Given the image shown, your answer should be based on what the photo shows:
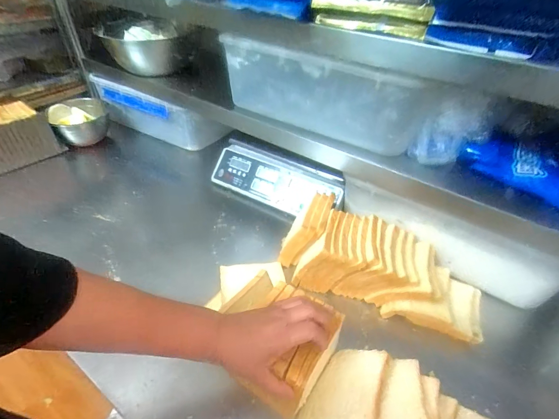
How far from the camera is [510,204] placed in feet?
1.737

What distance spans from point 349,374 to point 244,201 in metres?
0.475

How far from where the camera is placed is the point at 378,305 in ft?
1.881

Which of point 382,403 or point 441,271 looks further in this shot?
point 441,271

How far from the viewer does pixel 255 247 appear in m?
0.676

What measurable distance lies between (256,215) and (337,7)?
44.7 cm

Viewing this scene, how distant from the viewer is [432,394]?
1.306ft

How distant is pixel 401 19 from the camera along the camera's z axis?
0.443 m

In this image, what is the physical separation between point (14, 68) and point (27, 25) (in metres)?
0.205

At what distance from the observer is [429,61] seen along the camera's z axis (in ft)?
1.483

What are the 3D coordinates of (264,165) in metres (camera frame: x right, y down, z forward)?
(-0.037, -0.108, 0.788)

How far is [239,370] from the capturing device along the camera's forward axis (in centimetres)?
36.7

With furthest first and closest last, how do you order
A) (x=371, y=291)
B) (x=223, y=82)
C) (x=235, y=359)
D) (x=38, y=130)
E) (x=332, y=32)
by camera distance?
(x=38, y=130), (x=223, y=82), (x=371, y=291), (x=332, y=32), (x=235, y=359)

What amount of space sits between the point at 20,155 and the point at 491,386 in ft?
3.973

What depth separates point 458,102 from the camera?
49.7 cm

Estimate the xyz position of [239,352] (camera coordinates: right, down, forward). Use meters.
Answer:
(-0.044, 0.159, 0.360)

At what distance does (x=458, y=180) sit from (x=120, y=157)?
0.866m

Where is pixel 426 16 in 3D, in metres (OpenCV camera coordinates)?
(0.196, -0.257, 0.431)

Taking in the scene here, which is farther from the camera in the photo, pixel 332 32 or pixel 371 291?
pixel 371 291

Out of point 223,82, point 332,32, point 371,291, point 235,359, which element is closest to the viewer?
point 235,359

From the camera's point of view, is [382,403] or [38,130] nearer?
[382,403]

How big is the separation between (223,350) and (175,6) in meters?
0.650

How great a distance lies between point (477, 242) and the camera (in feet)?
1.852
